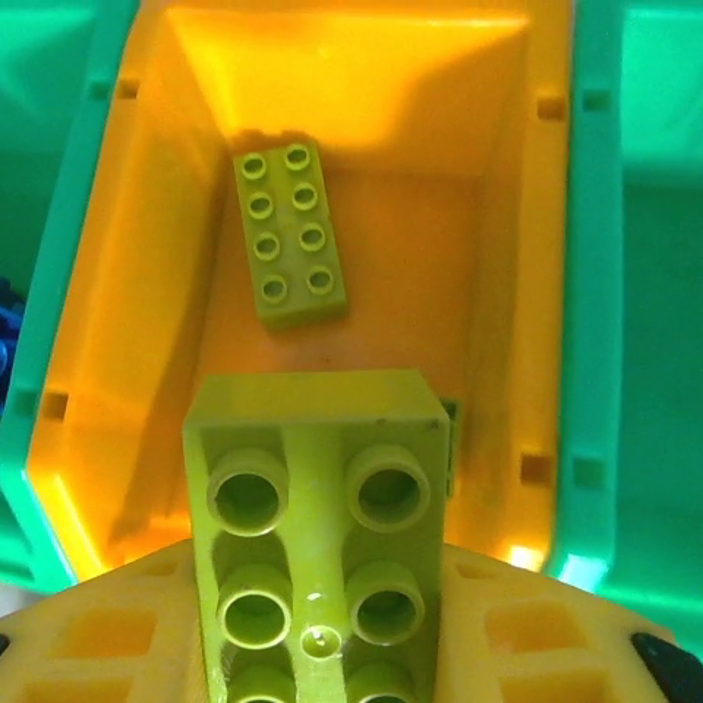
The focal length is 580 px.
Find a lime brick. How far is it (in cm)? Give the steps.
Pixel: (318, 469)
Endpoints: (194, 536), (441, 536)
Span in pixels = 441 − 194 = 247 px
True span ≈ 2.9 cm
Depth = focal length × true span / span in pixels = 580 × 2.9 / 247 = 6.8 cm
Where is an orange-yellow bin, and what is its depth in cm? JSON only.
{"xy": [432, 103], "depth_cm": 17.6}
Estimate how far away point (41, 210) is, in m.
0.242
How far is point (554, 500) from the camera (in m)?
0.122
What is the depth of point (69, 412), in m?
0.139
